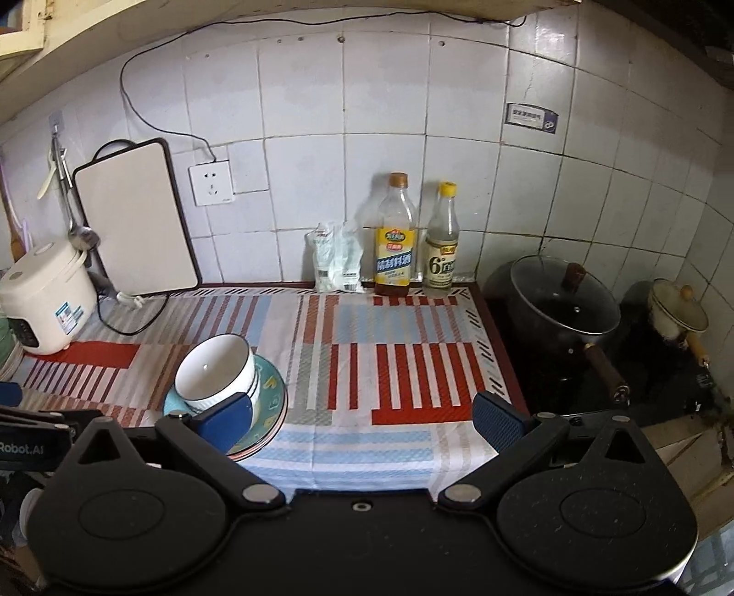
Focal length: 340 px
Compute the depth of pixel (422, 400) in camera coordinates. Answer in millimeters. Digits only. 542
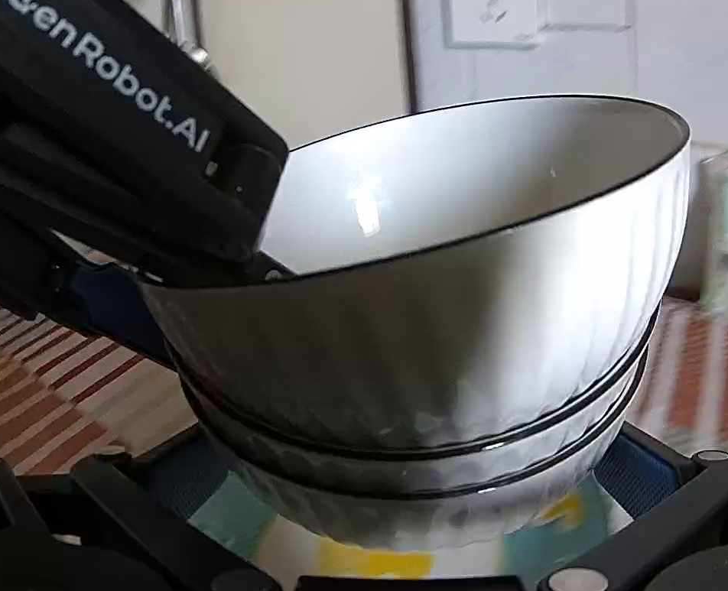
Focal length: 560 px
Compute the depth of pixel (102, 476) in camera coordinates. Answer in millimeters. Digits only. 78
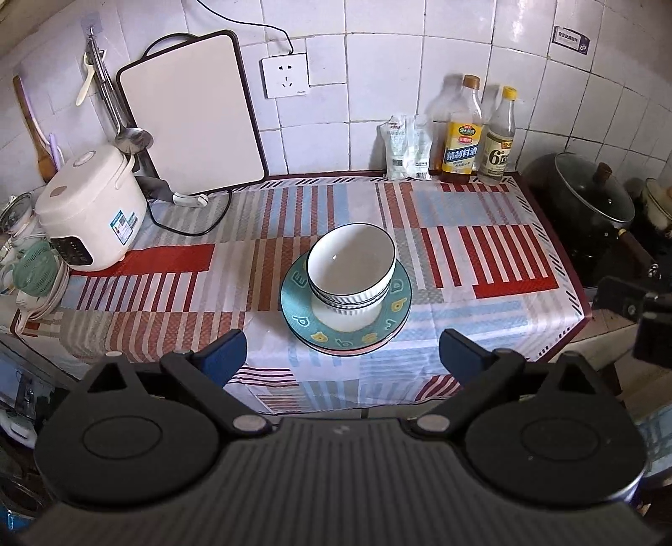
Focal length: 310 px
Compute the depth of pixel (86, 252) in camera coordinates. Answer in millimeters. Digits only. 498
